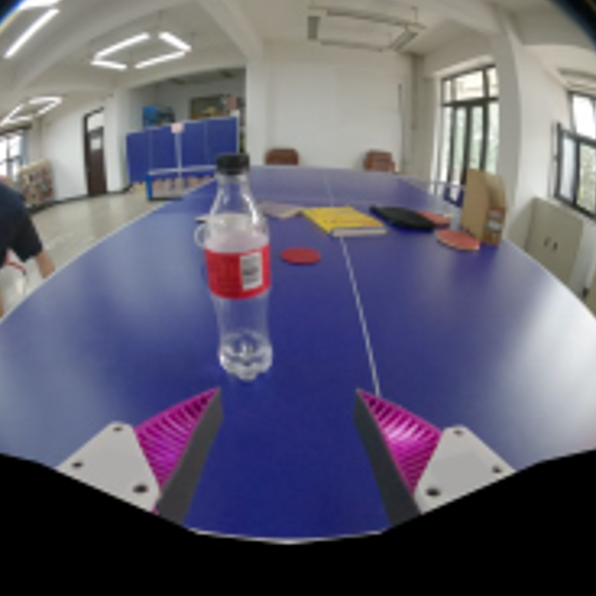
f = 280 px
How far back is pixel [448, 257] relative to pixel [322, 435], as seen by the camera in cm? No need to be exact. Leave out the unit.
44
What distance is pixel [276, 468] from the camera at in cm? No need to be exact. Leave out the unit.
23
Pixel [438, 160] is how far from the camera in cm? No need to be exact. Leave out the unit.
506
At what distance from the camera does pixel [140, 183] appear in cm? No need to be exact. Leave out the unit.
598
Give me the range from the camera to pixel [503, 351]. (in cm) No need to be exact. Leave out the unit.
36
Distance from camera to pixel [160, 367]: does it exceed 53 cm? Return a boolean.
false
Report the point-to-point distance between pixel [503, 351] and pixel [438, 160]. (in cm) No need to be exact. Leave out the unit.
624
